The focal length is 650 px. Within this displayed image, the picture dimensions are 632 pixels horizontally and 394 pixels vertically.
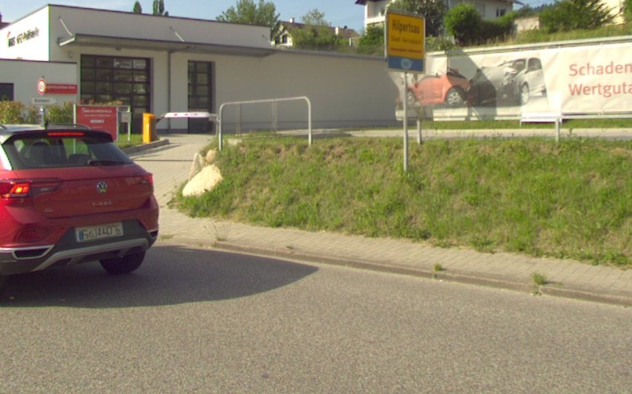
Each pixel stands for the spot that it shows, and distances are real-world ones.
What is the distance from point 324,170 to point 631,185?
4.24 meters

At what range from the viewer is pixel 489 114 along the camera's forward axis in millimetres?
9217

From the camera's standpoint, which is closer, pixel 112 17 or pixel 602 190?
pixel 602 190

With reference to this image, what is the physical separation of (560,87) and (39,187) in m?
6.64

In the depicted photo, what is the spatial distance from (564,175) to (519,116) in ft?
3.95

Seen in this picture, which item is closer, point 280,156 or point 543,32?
point 280,156

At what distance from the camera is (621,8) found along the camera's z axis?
47178 millimetres

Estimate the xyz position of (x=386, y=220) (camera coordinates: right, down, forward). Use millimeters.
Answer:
(900, 281, 8635)

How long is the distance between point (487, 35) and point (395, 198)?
5346 cm

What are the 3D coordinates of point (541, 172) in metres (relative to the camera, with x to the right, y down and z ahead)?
(2.80, -0.31, 8.34)

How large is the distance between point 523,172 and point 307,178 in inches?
124

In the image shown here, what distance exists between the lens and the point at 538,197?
7967 millimetres

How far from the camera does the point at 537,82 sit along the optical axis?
8.78 meters

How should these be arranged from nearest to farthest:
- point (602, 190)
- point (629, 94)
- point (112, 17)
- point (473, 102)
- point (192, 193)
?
1. point (192, 193)
2. point (602, 190)
3. point (629, 94)
4. point (473, 102)
5. point (112, 17)

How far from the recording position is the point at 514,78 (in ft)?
29.4

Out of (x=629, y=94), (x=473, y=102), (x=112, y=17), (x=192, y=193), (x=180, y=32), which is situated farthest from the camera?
(x=180, y=32)

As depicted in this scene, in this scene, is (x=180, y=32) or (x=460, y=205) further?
(x=180, y=32)

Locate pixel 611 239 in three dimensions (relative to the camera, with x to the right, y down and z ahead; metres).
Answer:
(3.08, 0.42, 7.16)

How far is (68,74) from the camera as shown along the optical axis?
28.1 m

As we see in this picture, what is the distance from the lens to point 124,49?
31834mm

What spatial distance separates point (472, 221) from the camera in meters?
8.08

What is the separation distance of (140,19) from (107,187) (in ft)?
98.4

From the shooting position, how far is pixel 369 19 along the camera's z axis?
73825mm
